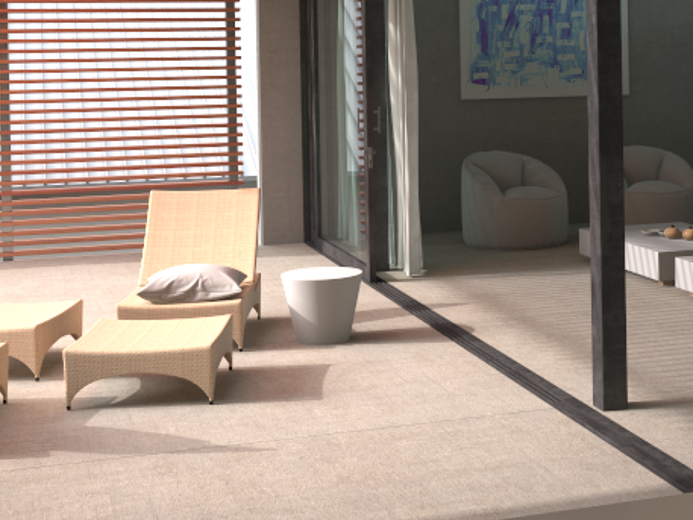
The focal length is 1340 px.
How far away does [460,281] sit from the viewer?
9.83m

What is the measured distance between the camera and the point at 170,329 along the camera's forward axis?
7183 mm

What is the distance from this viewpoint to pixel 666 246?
9449 millimetres

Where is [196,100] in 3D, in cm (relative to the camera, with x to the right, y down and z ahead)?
(-181, -193, 1644)

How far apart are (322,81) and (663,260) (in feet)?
11.6

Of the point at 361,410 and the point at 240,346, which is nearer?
the point at 361,410

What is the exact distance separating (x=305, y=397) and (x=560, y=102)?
667cm

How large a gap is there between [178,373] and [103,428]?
459 mm

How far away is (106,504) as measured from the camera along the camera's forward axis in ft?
17.5

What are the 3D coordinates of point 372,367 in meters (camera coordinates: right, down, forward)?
(0.15, 0.57, 7.33)

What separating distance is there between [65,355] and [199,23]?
40.1 feet

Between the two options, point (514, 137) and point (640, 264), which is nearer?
point (640, 264)

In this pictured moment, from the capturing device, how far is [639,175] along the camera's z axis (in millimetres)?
11818

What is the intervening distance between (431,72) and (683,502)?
10392 millimetres

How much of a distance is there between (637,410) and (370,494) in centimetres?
153

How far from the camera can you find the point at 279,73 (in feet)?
39.6

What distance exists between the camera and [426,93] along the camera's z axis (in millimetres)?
12375

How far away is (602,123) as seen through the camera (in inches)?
235

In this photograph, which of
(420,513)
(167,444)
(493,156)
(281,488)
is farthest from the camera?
(493,156)

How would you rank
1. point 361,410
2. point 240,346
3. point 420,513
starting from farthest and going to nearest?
point 240,346 → point 361,410 → point 420,513

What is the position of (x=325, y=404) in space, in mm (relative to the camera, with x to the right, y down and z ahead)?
(-91, 678, 6629)

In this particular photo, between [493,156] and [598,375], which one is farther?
[493,156]

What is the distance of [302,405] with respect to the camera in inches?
261
